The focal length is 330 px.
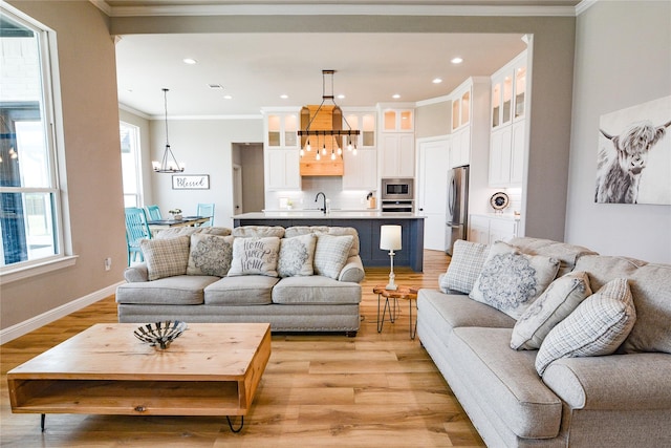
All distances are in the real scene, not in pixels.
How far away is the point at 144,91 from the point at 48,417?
5819 mm

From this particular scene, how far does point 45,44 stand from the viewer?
10.3 feet

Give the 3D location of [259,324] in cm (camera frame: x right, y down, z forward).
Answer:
(-52, 68, 222)

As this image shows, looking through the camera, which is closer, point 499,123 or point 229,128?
point 499,123

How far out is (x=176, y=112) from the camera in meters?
7.60

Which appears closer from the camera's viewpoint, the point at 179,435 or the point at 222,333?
the point at 179,435

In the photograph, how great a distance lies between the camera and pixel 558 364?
133 cm

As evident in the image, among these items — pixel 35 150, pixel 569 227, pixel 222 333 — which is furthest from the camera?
pixel 569 227

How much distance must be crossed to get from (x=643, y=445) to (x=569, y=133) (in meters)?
3.50

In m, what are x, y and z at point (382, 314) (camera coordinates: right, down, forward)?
(0.48, 0.92, 3.35)

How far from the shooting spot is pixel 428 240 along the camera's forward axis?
6875 millimetres

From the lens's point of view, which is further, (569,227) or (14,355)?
(569,227)

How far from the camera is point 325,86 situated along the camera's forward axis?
5.84 metres

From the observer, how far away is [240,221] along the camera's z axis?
5066mm

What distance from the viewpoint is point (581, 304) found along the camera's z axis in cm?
142

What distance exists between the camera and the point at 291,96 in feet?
21.1

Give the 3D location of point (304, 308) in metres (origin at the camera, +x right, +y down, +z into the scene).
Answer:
(-0.26, 0.71, 2.71)

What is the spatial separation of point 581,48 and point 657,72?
1.13 metres

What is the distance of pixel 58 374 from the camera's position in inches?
62.9

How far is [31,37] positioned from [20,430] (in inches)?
132

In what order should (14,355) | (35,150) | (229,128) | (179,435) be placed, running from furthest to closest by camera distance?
(229,128), (35,150), (14,355), (179,435)

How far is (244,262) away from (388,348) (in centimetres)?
145

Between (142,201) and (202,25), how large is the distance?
5.20 metres
